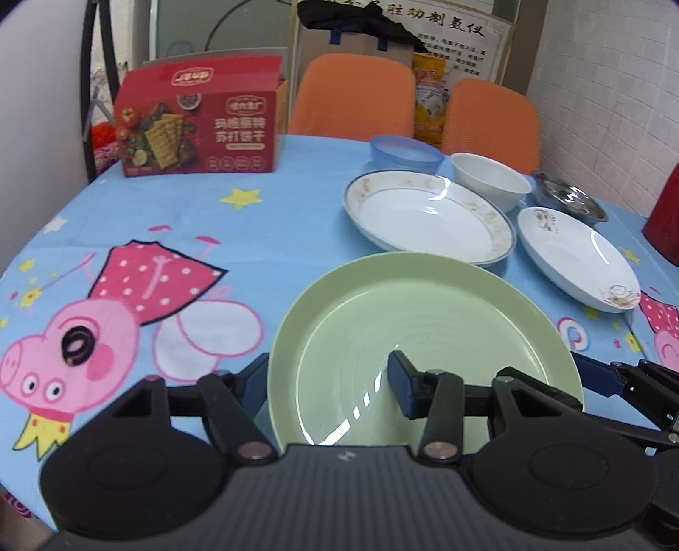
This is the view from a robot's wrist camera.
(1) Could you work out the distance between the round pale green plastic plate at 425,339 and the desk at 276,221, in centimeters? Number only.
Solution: 19.2
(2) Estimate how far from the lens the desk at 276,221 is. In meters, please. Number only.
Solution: 0.303
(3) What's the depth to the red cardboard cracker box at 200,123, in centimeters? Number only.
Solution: 32.3
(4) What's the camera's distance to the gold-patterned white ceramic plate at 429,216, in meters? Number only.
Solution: 0.338
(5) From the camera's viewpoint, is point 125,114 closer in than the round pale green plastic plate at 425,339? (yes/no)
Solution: no
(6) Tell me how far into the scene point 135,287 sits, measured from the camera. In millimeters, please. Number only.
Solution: 209
